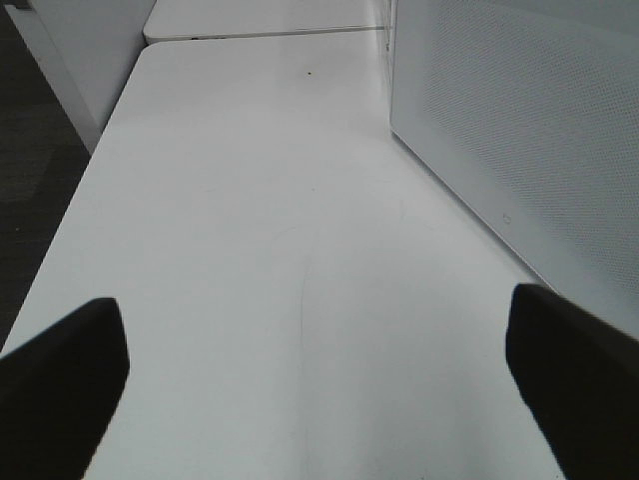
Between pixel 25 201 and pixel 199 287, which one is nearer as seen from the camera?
pixel 199 287

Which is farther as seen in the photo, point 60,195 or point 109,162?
point 60,195

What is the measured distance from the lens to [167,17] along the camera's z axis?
754 millimetres

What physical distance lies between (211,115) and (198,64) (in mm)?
118

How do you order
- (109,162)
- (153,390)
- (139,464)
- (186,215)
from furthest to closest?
(109,162)
(186,215)
(153,390)
(139,464)

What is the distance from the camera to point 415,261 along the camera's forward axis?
42.2 centimetres

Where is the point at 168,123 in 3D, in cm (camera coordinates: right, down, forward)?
(-17.6, -11.2, 58.3)

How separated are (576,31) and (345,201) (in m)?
0.244

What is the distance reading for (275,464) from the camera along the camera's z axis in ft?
1.066

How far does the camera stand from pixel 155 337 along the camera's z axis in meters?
0.394

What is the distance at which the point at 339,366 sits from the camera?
36.5 cm

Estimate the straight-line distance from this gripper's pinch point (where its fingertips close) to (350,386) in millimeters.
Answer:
251

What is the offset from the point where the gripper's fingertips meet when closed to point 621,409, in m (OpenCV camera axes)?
(0.050, 0.000, -0.039)

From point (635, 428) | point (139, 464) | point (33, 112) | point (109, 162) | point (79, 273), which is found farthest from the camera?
point (33, 112)

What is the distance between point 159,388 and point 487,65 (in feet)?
1.103

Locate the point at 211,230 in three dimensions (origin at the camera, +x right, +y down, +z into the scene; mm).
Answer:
(-101, 12, 465)

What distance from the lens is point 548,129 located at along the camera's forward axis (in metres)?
0.329

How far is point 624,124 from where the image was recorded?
27.6cm

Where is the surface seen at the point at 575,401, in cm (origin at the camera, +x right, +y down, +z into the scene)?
(4.9, 3.5, 9.6)

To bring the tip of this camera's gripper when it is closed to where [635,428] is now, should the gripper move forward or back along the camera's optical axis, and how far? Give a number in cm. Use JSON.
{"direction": "back", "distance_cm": 4.2}

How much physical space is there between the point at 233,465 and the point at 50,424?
26.7 centimetres

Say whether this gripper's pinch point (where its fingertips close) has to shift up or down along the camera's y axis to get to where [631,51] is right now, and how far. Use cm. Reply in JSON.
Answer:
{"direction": "up", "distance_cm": 11.8}

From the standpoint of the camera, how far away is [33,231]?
140.9 centimetres

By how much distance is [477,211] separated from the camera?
44.6 centimetres

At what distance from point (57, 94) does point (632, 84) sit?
0.547 m

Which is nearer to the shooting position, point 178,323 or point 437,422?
point 437,422

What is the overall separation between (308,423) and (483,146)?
0.250 m
